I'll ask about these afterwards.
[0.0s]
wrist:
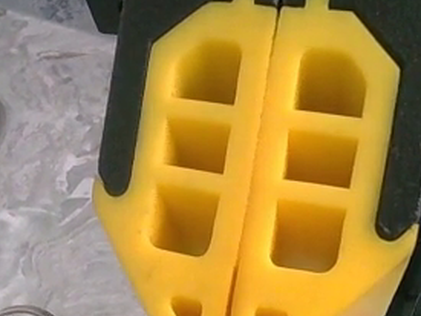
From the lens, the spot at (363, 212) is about 88 millimetres away.
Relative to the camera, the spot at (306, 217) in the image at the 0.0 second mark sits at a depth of 92 millimetres.
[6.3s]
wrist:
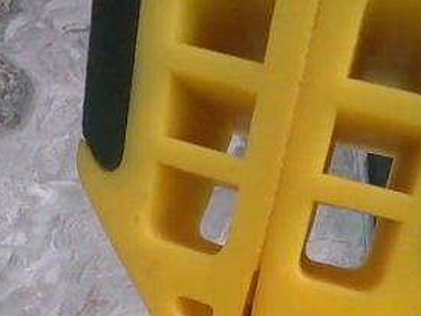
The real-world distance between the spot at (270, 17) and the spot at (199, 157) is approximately 18 millimetres.
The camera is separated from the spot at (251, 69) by 67 millimetres.
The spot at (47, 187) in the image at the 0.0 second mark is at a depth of 458 millimetres.
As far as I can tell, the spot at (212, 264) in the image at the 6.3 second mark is 74 millimetres from the camera.
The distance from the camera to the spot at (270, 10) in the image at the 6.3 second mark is 71 millimetres.
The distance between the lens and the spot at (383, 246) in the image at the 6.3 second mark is 71 millimetres.
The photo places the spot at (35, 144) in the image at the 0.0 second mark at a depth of 491 millimetres.
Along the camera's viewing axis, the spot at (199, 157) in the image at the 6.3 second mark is 71 millimetres out.
